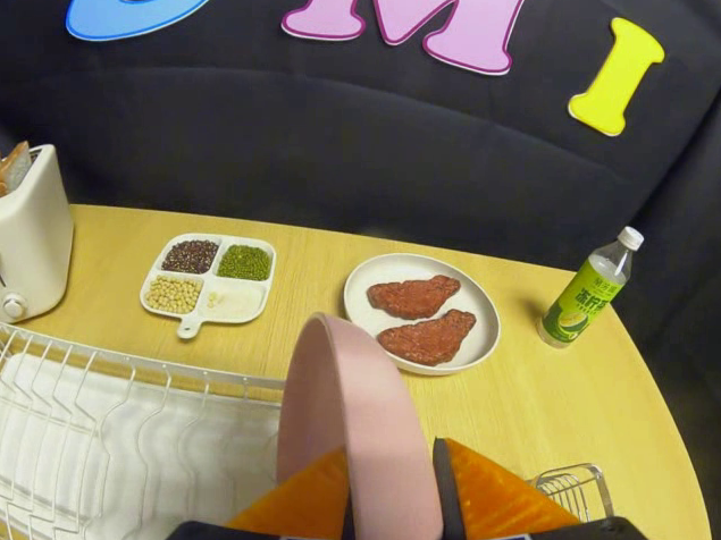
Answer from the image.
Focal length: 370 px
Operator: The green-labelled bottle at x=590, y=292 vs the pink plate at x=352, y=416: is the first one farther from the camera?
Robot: Yes.
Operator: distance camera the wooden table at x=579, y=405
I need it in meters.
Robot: 0.378
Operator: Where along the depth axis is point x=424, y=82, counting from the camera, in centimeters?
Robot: 50.3
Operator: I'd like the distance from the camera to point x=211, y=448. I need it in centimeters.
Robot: 26.5
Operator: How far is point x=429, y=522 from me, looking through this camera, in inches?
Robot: 2.9
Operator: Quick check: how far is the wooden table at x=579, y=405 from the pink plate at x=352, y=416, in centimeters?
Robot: 41.4
